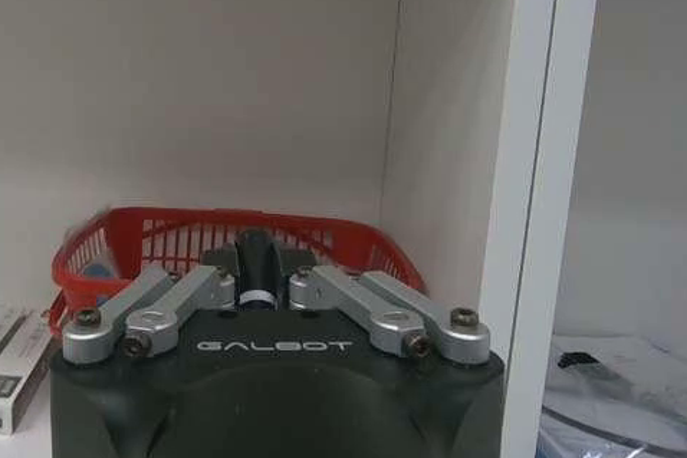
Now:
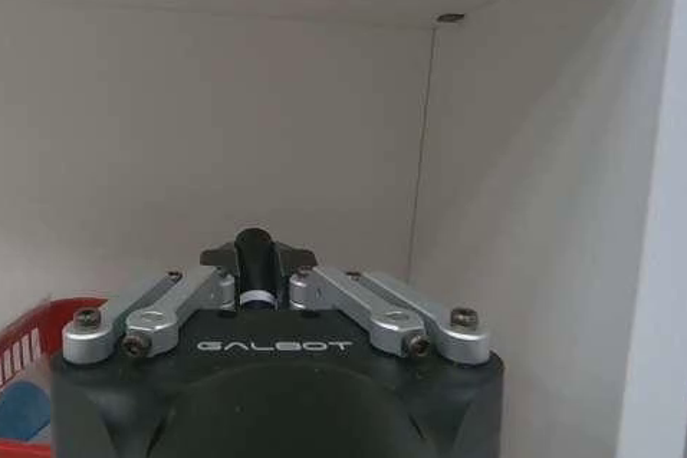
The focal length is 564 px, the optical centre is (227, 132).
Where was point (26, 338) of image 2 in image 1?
[96, 234]
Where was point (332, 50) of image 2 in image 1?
[322, 6]
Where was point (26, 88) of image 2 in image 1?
[79, 44]
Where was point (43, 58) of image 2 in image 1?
[92, 20]
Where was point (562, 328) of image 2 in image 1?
[466, 182]
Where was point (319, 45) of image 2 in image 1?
[311, 1]
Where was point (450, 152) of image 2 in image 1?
[411, 81]
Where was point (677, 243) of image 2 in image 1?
[518, 119]
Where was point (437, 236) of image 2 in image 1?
[403, 144]
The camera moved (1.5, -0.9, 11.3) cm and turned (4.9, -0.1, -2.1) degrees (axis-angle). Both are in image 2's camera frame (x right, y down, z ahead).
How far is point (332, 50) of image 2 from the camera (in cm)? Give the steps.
Same point in image 1: (322, 6)
Lens distortion: small
Corrected for the turn = (322, 6) rotated by (-4.9, 0.1, 2.1) degrees = (325, 59)
Shift in y = 59 − 50 = 9 px, too small to triangulate
Depth by eye ≈ 39.6 cm
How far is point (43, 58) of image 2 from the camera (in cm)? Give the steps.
Same point in image 1: (92, 20)
Lens distortion: small
Corrected for the turn = (92, 20) rotated by (-4.9, 0.1, 2.1) degrees = (98, 65)
Shift in x = 98 − 43 = 55 px
Pixels from centre = 98 − 227 = -129 px
Depth = (focal length × move right − pixels from centre × move ahead) / shift = (564 × 1.5 − (-129) × 11.3) / 55 = (846 − (-1457.7)) / 55 = 2303.7 / 55 = 41.9 cm
